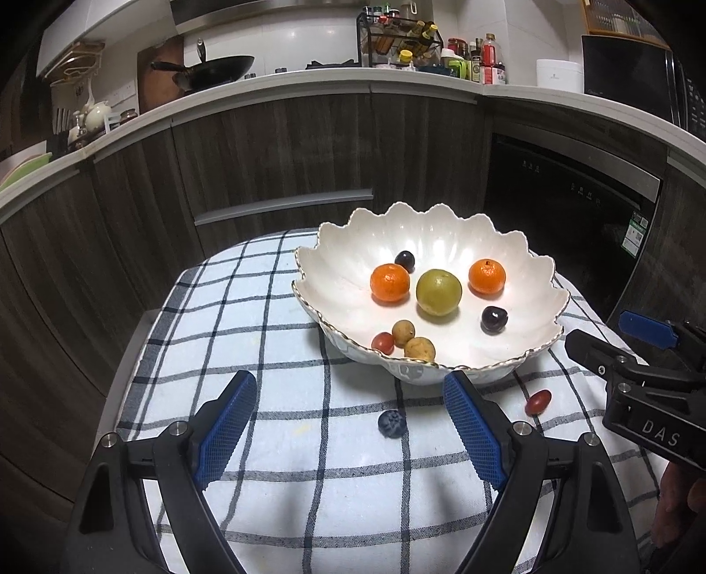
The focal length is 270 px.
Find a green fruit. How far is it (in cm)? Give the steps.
Location: (440, 292)
Opposite edges: (428, 313), (448, 272)
Span in the image = sqrt((448 - 428)**2 + (313 - 272)**2) = 46 px
Real span ~ 4.5 cm
Distance from the camera = focal length * real span / span in the image = 270 * 4.5 / 46 = 26.4 cm
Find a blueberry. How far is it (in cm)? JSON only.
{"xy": [391, 423], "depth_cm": 18.3}
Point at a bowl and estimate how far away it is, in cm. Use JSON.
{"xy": [332, 289], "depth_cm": 29.3}
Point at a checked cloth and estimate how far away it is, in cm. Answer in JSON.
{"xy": [314, 493], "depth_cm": 15.2}
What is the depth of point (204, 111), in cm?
53.9
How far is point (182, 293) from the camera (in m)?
0.325
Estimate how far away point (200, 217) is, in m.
0.743
